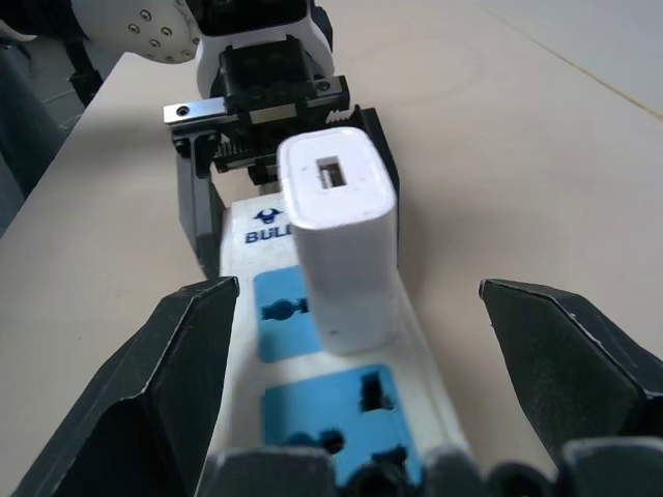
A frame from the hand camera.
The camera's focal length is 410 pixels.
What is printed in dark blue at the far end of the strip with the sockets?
A horned animal-head logo above lettering
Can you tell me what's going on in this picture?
A white charger-like block stands on a white power strip with blue socket panels on a pale tabletop, with black robotic gripper parts around it.
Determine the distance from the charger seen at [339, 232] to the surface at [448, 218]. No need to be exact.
My estimate is 0.13 m.
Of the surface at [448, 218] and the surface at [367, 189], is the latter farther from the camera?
no
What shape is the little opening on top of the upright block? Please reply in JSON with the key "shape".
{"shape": "rectangular"}
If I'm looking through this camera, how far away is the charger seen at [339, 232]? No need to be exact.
I'd estimate 0.09 m.
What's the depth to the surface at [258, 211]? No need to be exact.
0.16 m.
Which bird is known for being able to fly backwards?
The hummingbird
